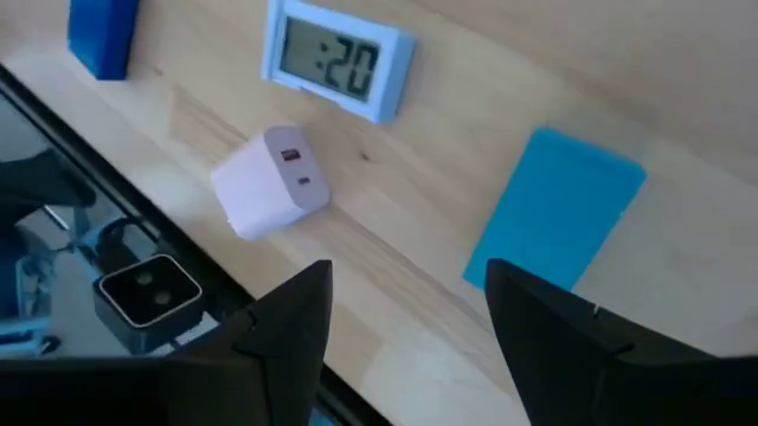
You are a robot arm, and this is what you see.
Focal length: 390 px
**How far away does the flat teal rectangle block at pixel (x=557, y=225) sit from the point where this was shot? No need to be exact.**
approximately 13 centimeters

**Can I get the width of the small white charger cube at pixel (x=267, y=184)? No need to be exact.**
approximately 5 centimeters

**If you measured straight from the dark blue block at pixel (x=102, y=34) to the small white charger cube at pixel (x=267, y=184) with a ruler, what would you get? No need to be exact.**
approximately 15 centimeters

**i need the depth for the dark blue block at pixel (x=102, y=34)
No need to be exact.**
approximately 22 centimeters

